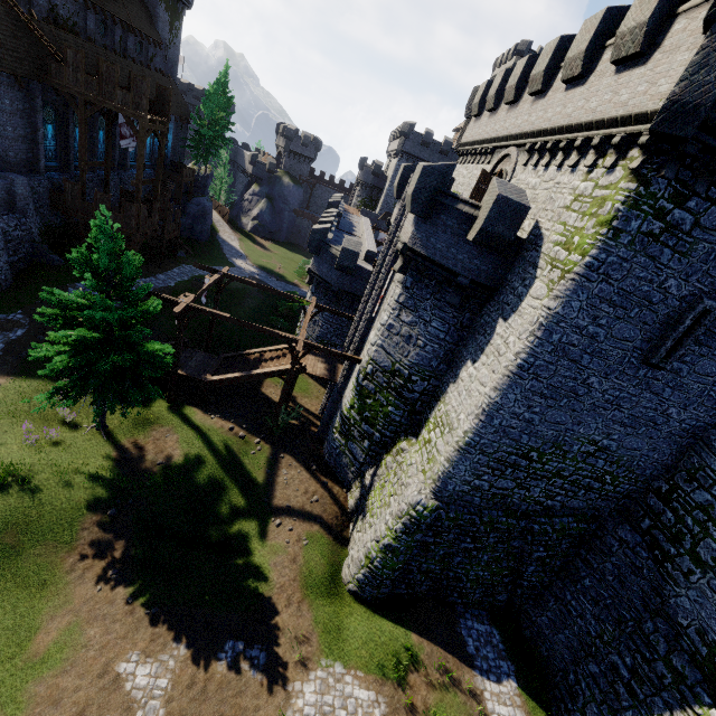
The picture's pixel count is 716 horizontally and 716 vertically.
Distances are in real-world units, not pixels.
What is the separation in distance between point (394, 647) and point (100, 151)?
138ft

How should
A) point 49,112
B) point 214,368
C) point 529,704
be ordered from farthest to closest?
point 49,112 → point 214,368 → point 529,704

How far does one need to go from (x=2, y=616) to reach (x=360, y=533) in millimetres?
13210

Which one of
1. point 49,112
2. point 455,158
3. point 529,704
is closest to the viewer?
point 529,704

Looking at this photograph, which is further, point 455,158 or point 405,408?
point 455,158

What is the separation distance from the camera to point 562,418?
1300 centimetres

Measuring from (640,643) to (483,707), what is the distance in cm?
612

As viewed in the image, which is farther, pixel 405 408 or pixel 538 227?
pixel 405 408

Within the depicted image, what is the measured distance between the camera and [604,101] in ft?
36.3

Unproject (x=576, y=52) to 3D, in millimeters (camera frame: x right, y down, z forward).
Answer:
(7689, -10757, 12586)

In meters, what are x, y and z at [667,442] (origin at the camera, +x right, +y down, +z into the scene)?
(11.73, 3.20, 13.57)

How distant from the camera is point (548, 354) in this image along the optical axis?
11.7 metres

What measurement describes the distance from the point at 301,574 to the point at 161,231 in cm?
3030

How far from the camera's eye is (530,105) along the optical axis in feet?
53.0

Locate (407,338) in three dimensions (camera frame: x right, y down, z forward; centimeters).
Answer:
(237, -93, 1703)

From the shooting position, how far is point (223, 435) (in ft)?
66.6

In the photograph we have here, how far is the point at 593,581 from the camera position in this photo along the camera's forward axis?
591 inches

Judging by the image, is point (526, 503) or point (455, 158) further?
point (455, 158)

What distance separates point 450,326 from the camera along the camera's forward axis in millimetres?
15914

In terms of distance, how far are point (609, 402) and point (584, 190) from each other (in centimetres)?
718

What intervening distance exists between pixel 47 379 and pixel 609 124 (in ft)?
88.4

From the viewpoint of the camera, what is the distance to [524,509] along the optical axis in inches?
604

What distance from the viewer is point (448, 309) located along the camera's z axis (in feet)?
51.2
